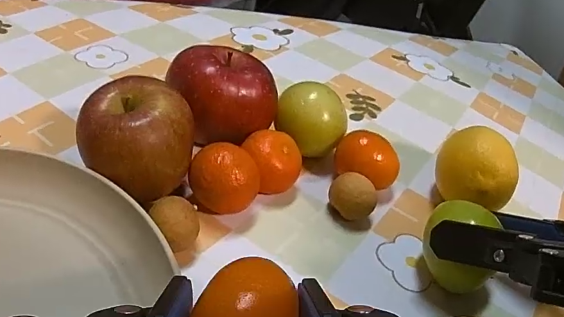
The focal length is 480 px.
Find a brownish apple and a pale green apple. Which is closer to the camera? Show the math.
Brownish apple: at (134, 137), depth ≈ 23.3 cm
Pale green apple: at (310, 119), depth ≈ 30.3 cm
Compare the depths: 23.3 < 30.3
Answer: brownish apple
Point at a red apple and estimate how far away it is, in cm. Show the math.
Location: (222, 92)
Opposite edges: (202, 45), (249, 135)
Apparent size = √((249 - 202)² + (135 - 45)²) = 102 px
Real size ≈ 6.4 cm
Distance from the camera = focal length × real size / apparent size = 480 × 6.4 / 102 = 30.1 cm
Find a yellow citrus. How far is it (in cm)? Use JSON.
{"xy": [477, 167], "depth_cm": 27.3}
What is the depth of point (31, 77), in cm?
35.1
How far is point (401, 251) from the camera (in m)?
0.273
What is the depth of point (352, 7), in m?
1.440
